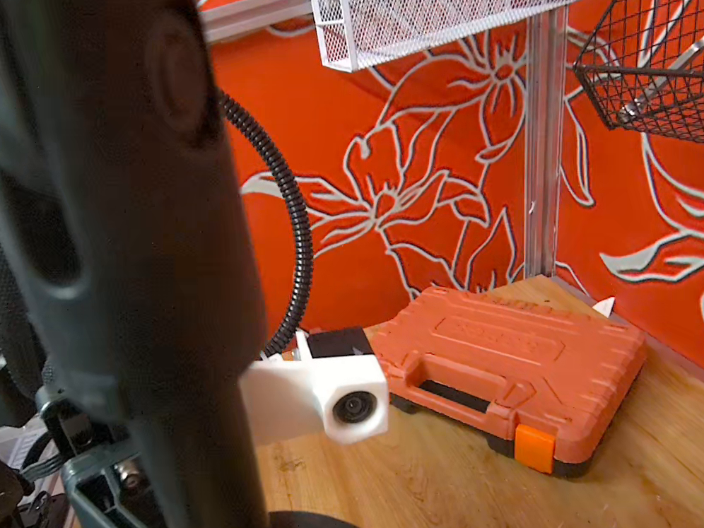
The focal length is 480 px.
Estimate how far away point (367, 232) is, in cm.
73.8
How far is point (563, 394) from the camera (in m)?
0.462
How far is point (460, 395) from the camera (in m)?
0.527
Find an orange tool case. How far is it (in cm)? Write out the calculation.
Position in the image: (529, 370)
Edge pixels: (397, 315), (614, 411)
Size in the image = √((614 - 397)² + (411 - 315)²) = 237 px
Actual size ≈ 26.5 cm
Distance from the camera = focal length × actual size / size in the image = 480 × 26.5 / 237 = 53.7 cm
